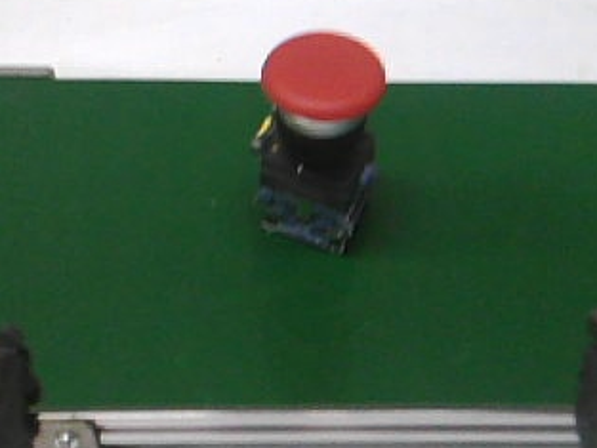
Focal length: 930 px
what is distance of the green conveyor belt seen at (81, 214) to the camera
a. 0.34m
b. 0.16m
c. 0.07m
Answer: a. 0.34m
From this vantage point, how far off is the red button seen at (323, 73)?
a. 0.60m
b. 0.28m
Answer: b. 0.28m
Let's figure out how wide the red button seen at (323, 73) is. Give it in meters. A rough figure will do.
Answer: 0.04m
